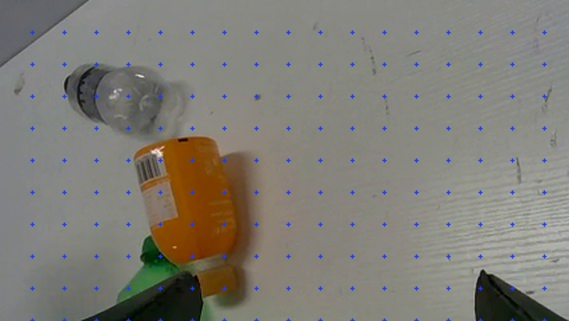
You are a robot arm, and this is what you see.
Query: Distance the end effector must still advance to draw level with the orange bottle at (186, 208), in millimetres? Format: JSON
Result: {"value_mm": 161}
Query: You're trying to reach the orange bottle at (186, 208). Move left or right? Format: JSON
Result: {"value": "left"}
